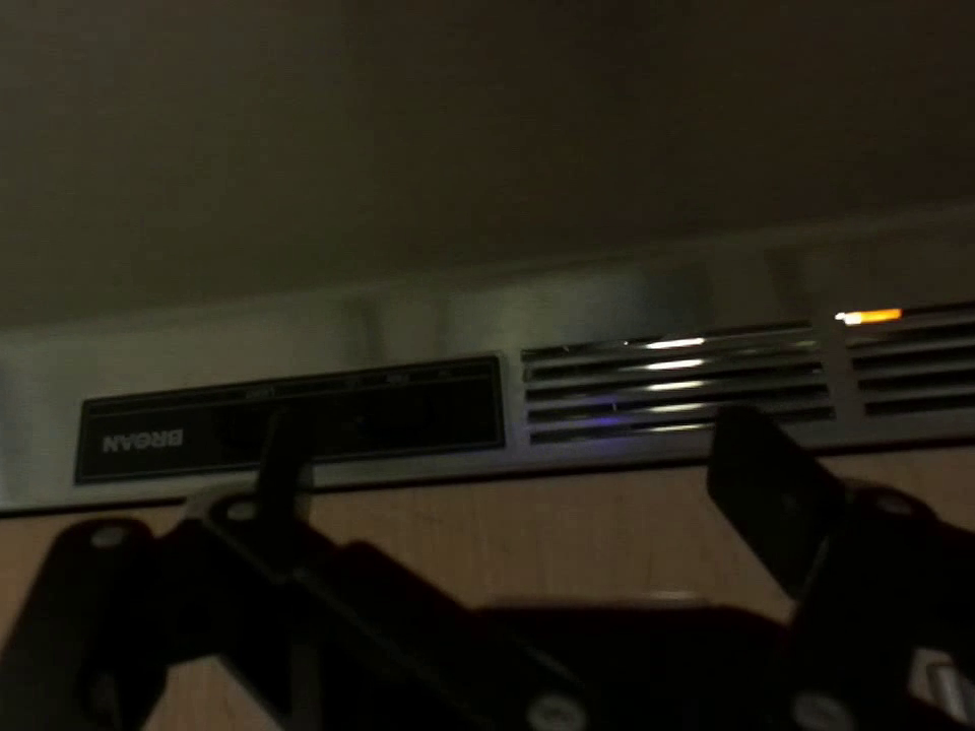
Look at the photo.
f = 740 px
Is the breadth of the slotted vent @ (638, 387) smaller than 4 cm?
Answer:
yes
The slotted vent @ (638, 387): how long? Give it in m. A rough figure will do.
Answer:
Around 0.08 m, longest side.
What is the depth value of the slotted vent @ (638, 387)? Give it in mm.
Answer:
About 215 mm.
